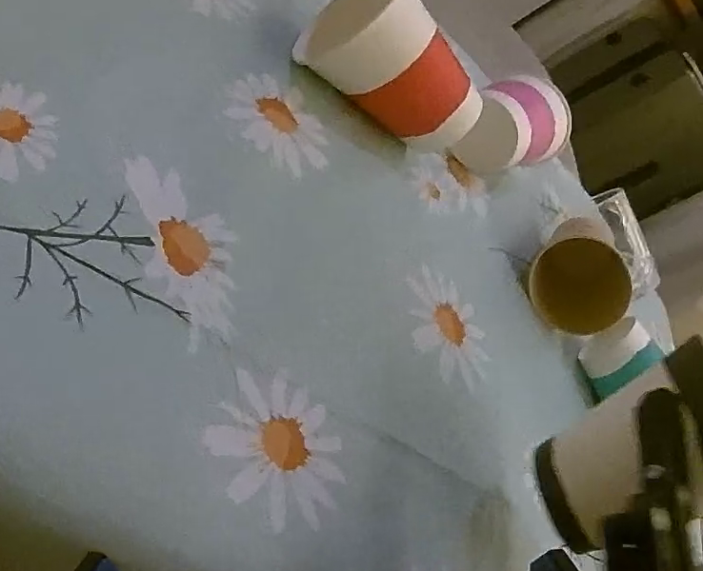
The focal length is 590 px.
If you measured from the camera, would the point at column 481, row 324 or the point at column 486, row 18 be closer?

the point at column 481, row 324

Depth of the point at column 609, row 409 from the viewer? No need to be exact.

approximately 21 centimeters

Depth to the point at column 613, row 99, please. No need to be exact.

approximately 112 centimeters

